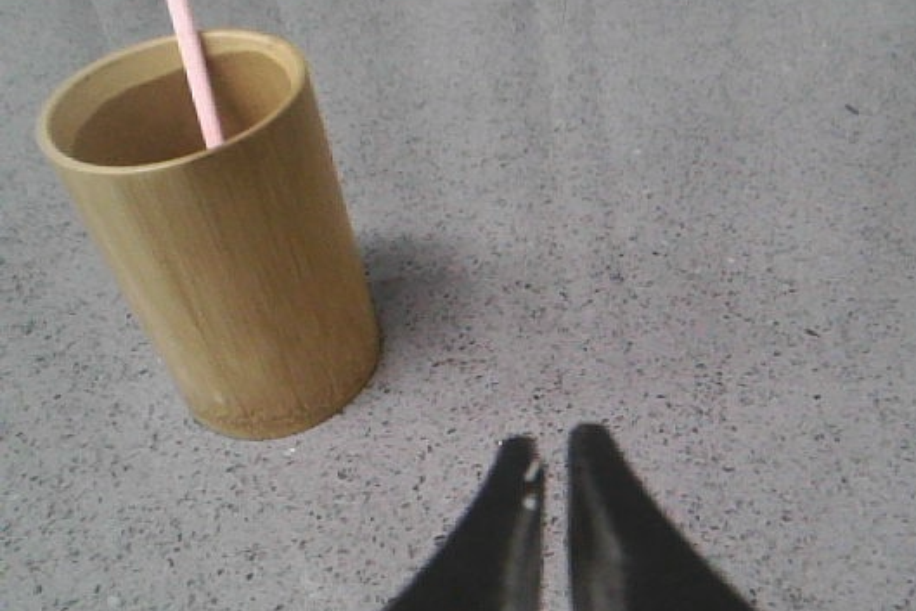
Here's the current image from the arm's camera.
Q1. Length of the yellow-brown bamboo holder located at (225, 243) in centimetres? Answer in JSON.
A1. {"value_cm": 14.6}

Q2. How far should the jaws open to grab the yellow-brown bamboo holder located at (225, 243) in centimetres? Answer in JSON.
A2. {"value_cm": 7.5}

Q3. What's the range from the camera to the yellow-brown bamboo holder located at (225, 243) in centimetres? Answer in JSON.
A3. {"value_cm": 25.7}

Q4. Give me the range from the camera to the pale pink chopstick located at (186, 30). [centimetres] Answer in JSON.
A4. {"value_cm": 28.3}

